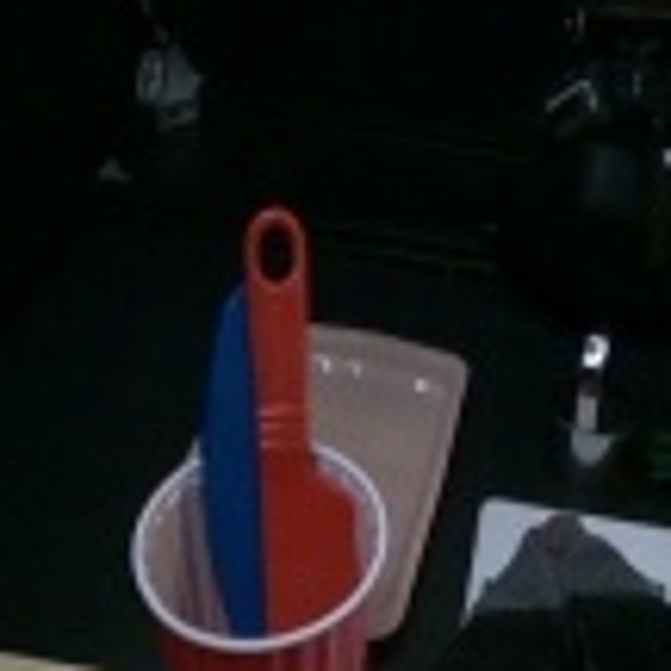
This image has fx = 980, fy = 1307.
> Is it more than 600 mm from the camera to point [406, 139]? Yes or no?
Yes.
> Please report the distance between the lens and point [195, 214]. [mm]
885
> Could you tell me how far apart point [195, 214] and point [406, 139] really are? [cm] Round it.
26
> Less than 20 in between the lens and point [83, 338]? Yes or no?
No.
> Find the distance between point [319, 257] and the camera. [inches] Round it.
33
